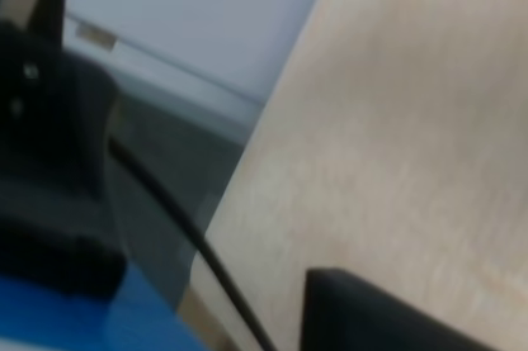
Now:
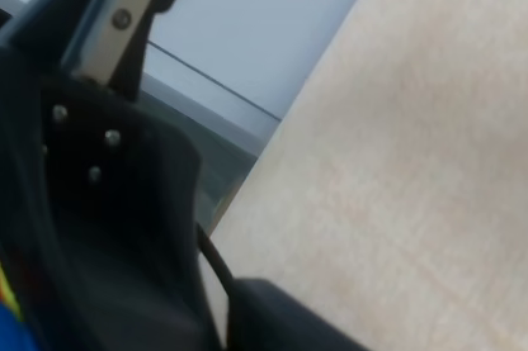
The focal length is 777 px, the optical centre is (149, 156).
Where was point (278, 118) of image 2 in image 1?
[262, 103]
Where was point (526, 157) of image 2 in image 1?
[499, 104]
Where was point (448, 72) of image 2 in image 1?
[418, 34]
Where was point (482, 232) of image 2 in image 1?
[466, 181]
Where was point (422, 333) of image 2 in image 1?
[418, 287]
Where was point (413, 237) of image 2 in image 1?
[400, 196]
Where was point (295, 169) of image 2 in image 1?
[282, 148]
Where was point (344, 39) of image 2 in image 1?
[317, 18]
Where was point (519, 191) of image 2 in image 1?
[497, 137]
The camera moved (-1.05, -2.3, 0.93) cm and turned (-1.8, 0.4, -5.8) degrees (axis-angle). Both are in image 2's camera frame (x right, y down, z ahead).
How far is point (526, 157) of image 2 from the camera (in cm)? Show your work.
Match in image 1: (499, 104)
Lens distortion: too large to triangulate
Depth ≈ 40.9 cm
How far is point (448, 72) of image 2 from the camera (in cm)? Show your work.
Match in image 1: (418, 34)
Lens distortion: small
Without the rotation = (418, 34) rotated by (1.8, -0.4, 5.8) degrees = (425, 37)
Disparity in y = 37 - 72 = -35 px
Pixels from centre = 37 - 156 = -119 px
Depth = (focal length * move down - pixels from centre * move ahead) / disparity = (777 * (-2.3) - (-119) * 0.93) / (-35) = (-1787.1 - (-110.67)) / (-35) = -1676.43 / (-35) = 47.9 cm
